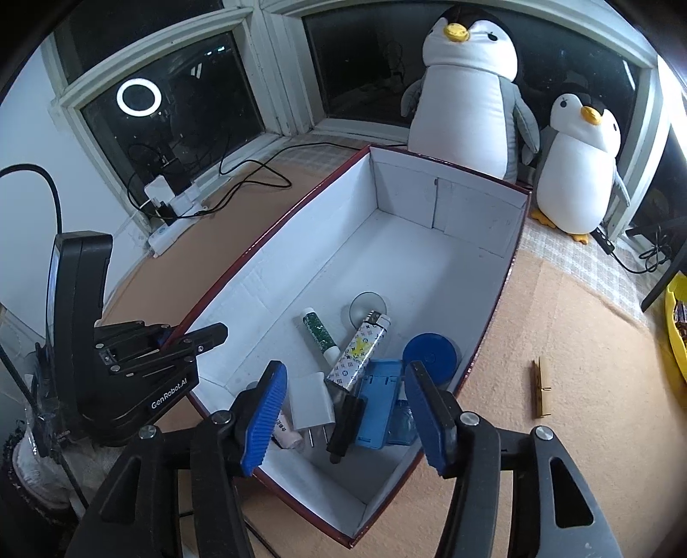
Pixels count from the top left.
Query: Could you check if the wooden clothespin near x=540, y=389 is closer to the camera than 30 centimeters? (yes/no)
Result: Yes.
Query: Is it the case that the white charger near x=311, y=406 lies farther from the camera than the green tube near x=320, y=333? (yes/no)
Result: No.
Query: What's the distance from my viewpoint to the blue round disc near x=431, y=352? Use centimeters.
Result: About 22.5 centimeters.
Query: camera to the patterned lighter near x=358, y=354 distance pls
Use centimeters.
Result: About 22.6 centimeters.
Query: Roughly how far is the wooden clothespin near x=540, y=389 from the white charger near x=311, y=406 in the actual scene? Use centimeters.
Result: About 21.1 centimeters.
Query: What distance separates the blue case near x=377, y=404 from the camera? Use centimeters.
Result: About 20.6 centimeters.
